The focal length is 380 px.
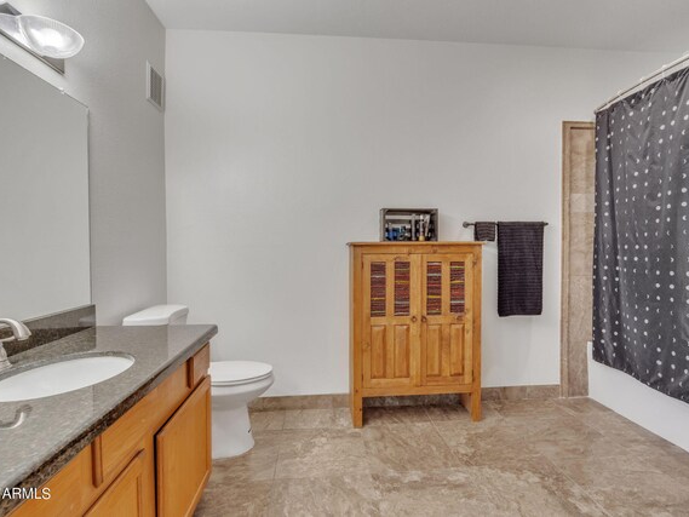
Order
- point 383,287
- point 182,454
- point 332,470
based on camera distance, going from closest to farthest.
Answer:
1. point 182,454
2. point 332,470
3. point 383,287

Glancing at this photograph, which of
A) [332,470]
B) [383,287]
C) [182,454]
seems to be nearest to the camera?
[182,454]

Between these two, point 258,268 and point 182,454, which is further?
point 258,268

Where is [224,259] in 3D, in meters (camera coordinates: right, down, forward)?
(-0.87, 0.01, 2.75)

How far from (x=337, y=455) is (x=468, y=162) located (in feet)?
7.30

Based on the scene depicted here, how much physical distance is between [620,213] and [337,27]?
232 centimetres

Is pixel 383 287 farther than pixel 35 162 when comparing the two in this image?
Yes

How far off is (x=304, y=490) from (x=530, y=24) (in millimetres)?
3238

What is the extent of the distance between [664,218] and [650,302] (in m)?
0.50

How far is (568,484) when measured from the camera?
6.10ft

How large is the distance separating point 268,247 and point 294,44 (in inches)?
58.9

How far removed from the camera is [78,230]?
1713mm

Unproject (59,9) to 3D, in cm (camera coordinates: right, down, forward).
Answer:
(-121, -107, 163)

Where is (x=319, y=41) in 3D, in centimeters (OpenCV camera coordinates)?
(-18, -159, 276)

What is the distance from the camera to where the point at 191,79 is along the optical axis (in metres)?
2.71

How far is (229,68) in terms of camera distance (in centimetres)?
272

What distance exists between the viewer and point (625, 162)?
2431mm

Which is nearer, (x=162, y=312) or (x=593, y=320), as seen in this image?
(x=162, y=312)

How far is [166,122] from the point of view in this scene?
2.70m

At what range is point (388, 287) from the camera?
2.47 metres

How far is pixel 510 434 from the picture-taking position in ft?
7.81

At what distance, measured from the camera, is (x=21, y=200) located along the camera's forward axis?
1386 millimetres

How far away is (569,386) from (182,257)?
314cm
